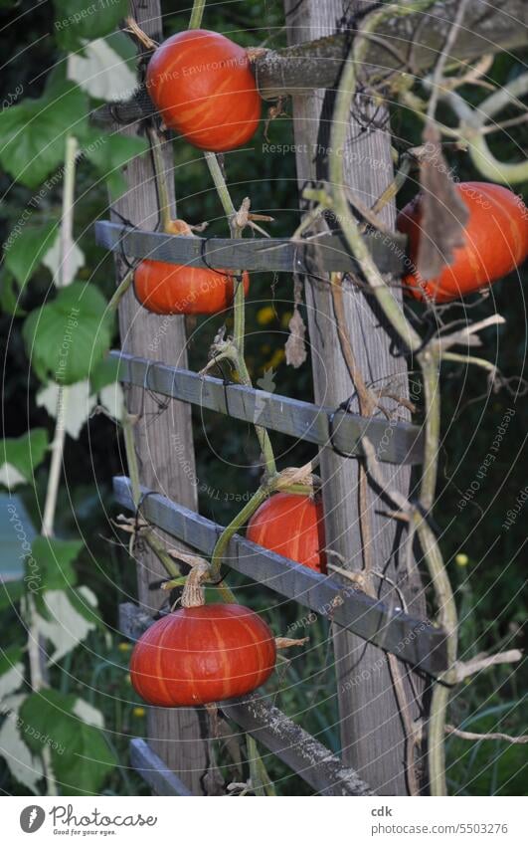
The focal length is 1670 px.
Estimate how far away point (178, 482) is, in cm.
239.2
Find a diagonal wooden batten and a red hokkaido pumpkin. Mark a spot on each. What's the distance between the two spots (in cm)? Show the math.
Diagonal wooden batten: pixel (301, 583), depth ≈ 191.4 cm
Red hokkaido pumpkin: pixel (202, 656), depth ≈ 197.7 cm
Offset in the image plane ≈ 14.8 cm
Depth offset = 197.7 - 191.4 = 6.3 cm
Straight-line distance = √(offset in the image plane² + depth offset²) = √(14.8² + 6.3²) = 16.1 cm
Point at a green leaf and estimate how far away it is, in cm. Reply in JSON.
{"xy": [67, 741], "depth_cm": 176.3}
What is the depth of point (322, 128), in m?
1.79
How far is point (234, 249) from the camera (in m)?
1.95
